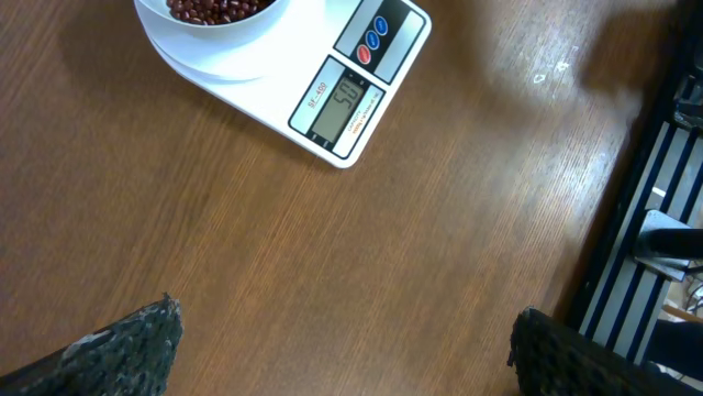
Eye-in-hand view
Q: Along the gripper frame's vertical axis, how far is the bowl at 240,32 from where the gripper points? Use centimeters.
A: 6.7 cm up
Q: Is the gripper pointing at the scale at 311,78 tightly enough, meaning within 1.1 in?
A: No
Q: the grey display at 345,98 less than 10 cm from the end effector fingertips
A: No
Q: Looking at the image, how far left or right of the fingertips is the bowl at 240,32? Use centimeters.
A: 7.4 cm to the left
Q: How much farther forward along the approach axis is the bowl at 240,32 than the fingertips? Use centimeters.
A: 18.8 cm
